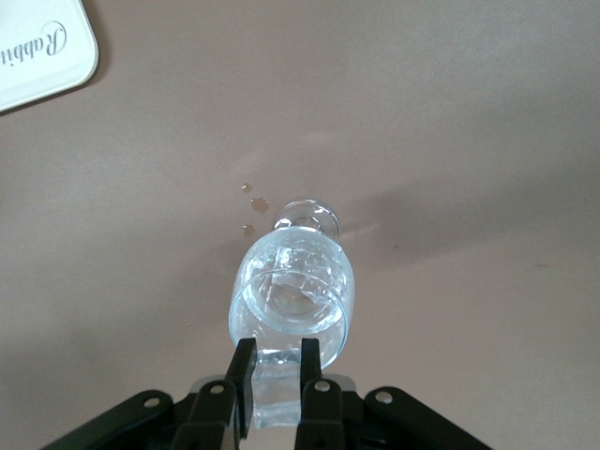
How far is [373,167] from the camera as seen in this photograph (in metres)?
0.361

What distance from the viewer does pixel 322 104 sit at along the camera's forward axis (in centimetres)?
35.0

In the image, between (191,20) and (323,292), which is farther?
(191,20)

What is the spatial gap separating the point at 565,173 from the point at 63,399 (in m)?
0.634

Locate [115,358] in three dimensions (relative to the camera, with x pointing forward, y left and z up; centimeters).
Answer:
(43.8, 22.7, -16.1)

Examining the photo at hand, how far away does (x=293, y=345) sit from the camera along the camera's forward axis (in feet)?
0.625

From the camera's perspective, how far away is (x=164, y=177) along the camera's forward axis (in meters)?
0.380

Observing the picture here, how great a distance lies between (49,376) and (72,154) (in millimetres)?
285

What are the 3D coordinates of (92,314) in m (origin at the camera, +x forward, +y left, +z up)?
(0.426, 0.248, -0.104)

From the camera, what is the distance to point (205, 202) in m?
0.382

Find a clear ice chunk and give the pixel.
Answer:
(279, 393)

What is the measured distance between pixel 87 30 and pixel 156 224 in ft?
0.652

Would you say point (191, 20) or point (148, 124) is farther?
point (148, 124)

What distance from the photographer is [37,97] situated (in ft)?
1.200

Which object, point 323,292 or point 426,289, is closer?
point 323,292

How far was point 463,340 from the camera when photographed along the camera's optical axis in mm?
399

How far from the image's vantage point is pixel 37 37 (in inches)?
13.85

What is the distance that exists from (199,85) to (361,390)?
1.241 feet
